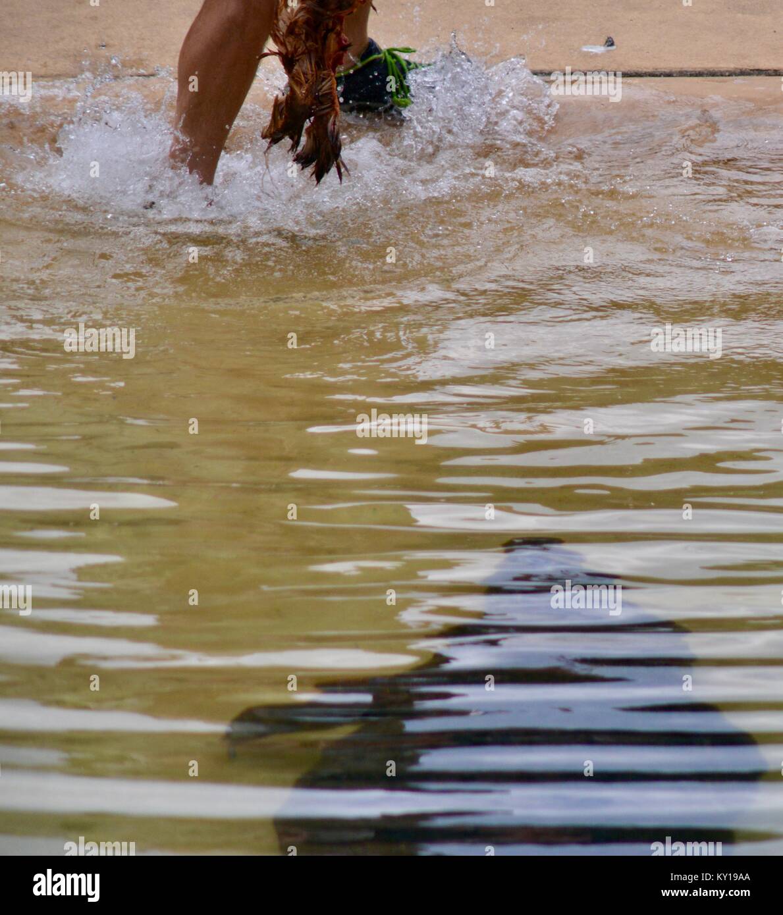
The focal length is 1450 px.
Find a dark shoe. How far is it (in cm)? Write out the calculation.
Pixel: (377, 81)
Edge pixels: (340, 104), (413, 52)
Apparent span = √((413 - 340)² + (104 - 52)²) = 90 px
Real span ≈ 17.0 cm
Depth = focal length · real span / apparent span = 1450 · 17.0 / 90 = 273.9 cm
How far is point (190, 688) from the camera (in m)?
1.551
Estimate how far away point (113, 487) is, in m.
1.725
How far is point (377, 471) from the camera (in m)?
1.761
